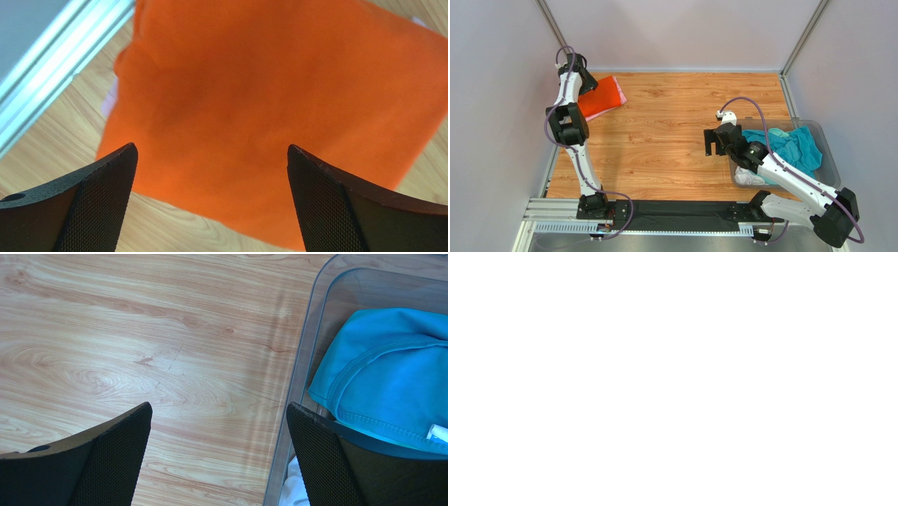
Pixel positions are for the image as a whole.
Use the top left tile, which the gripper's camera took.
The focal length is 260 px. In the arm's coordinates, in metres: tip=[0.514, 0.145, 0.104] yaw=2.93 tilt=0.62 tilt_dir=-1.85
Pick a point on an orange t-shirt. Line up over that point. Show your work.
Orange t-shirt: at (265, 90)
Going straight down, the gripper lands at: (208, 118)
Offset right in the picture ≈ 0.047 m
Offset up in the picture ≈ 0.024 m
Picture right, in the arm's axes = (cos(yaw), sin(yaw)) = (cos(2.93), sin(2.93)) = (-0.978, 0.210)
Picture up, in the arm's axes = (-sin(yaw), cos(yaw)) = (-0.210, -0.978)
Move = offset right × picture right + offset up × picture up = 0.047 × (-0.978, 0.210) + 0.024 × (-0.210, -0.978) = (-0.051, -0.014) m
New position = tip + move = (0.514, 0.145) + (-0.051, -0.014) = (0.463, 0.131) m
Distance to move = √((-0.051)² + (-0.014)²) = 0.053 m
Lined up before moving (within 0.02 m)? 0.053 ≥ 0.02, so no
